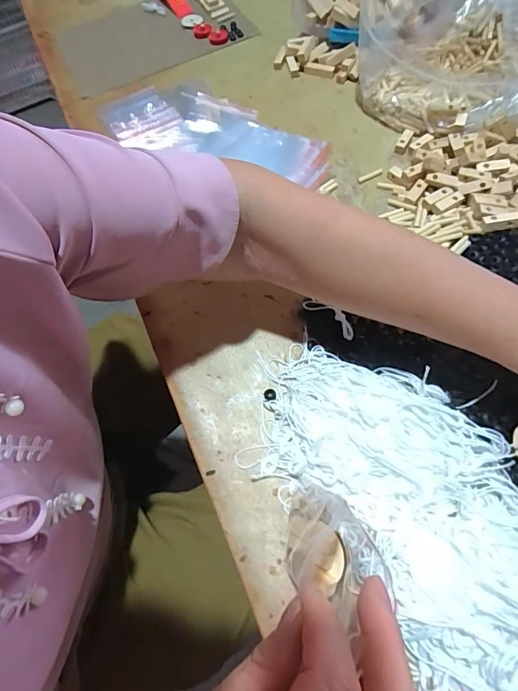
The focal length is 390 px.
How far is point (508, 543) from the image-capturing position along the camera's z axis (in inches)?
10.27

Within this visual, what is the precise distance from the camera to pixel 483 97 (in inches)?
16.78

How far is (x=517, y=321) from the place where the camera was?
23.9 centimetres

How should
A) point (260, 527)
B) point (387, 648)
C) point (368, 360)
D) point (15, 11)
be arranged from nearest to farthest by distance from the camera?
point (387, 648) < point (260, 527) < point (368, 360) < point (15, 11)

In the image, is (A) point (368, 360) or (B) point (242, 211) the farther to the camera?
(A) point (368, 360)

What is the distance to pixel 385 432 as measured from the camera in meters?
0.29

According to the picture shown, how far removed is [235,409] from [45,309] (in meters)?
0.17

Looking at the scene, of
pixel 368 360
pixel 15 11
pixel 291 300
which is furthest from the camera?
pixel 15 11

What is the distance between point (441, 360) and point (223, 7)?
25.62 inches

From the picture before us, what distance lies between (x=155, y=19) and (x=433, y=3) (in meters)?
0.44

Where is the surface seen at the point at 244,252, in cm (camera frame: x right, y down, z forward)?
(-1.1, -7.0, 27.8)

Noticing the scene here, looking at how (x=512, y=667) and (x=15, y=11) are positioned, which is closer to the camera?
(x=512, y=667)

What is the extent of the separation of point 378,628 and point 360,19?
23.96 inches

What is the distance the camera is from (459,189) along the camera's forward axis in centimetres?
38.5

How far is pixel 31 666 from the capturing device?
0.28 meters

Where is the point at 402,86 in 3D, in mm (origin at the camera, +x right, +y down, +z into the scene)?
(179, -325, 454)

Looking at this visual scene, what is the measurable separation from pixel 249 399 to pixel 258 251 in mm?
130

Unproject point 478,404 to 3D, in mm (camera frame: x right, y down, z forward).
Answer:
(164, 41, 307)

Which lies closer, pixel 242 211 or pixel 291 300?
pixel 242 211

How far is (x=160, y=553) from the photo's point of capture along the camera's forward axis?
0.42 meters

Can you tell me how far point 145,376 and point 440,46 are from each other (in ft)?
1.87

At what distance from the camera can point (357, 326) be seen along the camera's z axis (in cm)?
35.6

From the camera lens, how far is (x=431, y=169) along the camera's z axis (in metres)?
0.39
